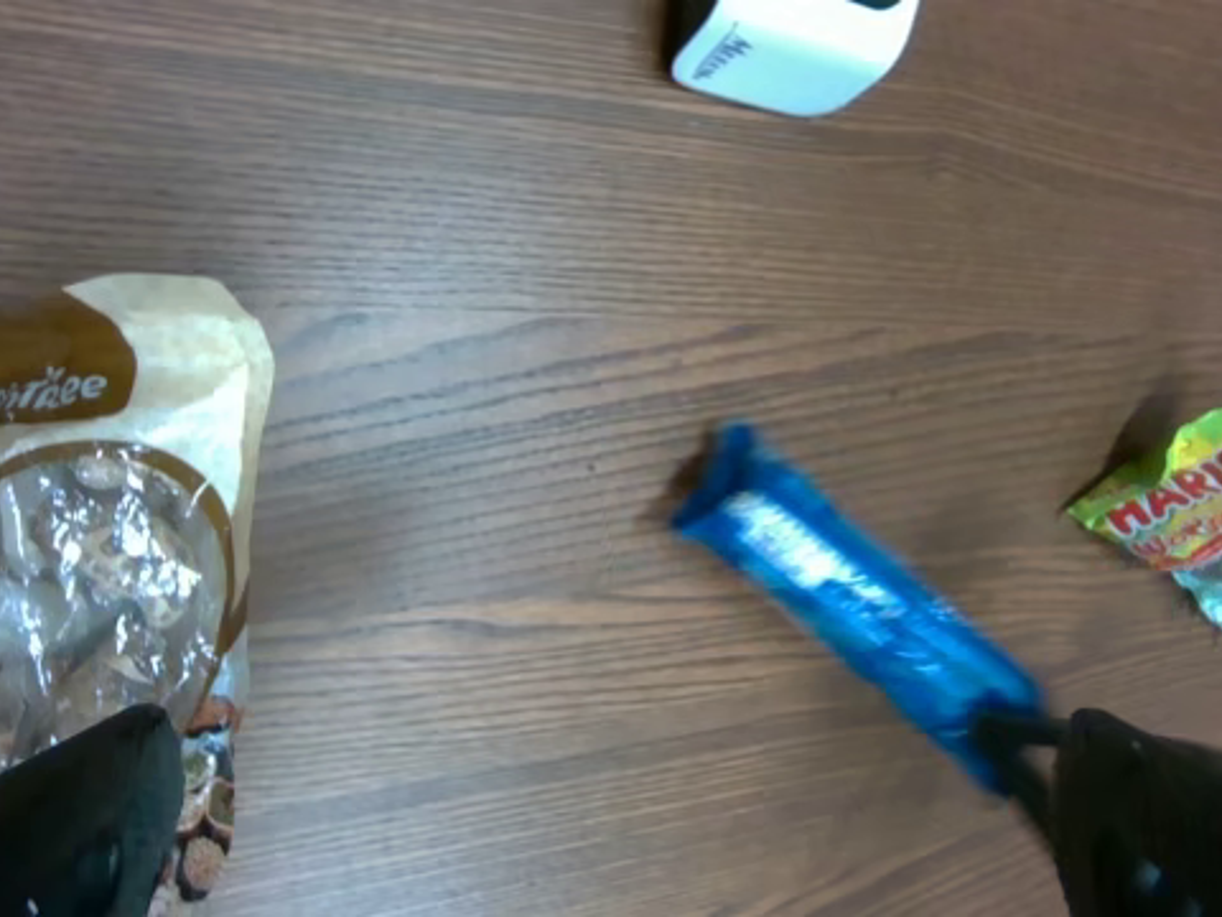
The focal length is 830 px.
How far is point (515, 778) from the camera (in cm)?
35.8
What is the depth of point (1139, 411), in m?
0.50
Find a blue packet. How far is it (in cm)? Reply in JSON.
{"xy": [757, 513], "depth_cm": 34.9}
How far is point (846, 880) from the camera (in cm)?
43.3
